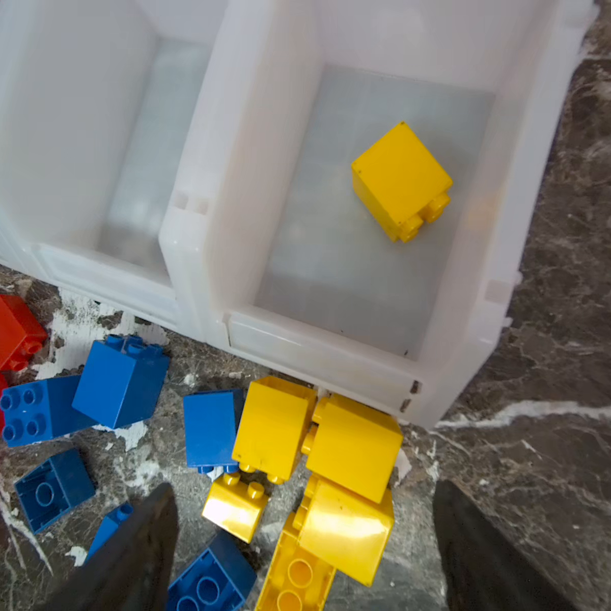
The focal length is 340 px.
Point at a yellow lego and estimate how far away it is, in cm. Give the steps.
Location: (402, 183)
Opposite edges: (371, 147), (431, 222)
Size in pixels = √((431 - 371)² + (222 - 147)²) = 96 px
Real size ≈ 4.6 cm
Depth = focal length · real size / size in pixels = 340 · 4.6 / 96 = 16.3 cm
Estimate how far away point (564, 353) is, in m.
0.176
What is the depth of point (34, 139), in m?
0.178
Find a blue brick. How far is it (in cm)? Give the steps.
Location: (56, 487)
Opposite edges: (38, 466), (69, 512)
Size in pixels = √((69 - 38)² + (512 - 466)²) = 55 px
Real size ≈ 3.4 cm
Depth = focal length · real size / size in pixels = 340 · 3.4 / 55 = 21.0 cm
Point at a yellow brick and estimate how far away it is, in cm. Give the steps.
Location: (235, 503)
Opposite edges: (208, 495), (261, 516)
Size in pixels = √((261 - 208)² + (516 - 495)²) = 57 px
Real size ≈ 3.2 cm
Depth = focal length · real size / size in pixels = 340 · 3.2 / 57 = 19.1 cm
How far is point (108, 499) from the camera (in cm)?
22.4
